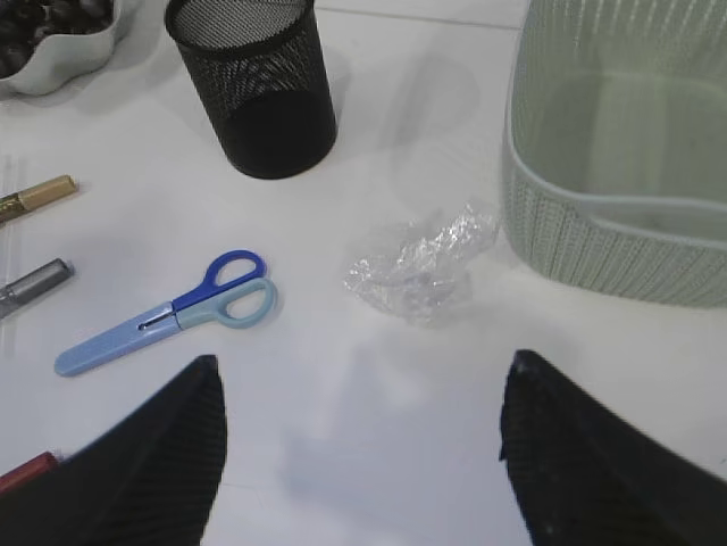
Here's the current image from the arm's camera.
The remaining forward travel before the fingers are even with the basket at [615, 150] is 23.7 cm.
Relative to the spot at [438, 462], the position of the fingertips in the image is higher.
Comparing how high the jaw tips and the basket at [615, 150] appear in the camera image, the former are lower.
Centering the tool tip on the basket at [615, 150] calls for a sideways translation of 16.2 cm right.
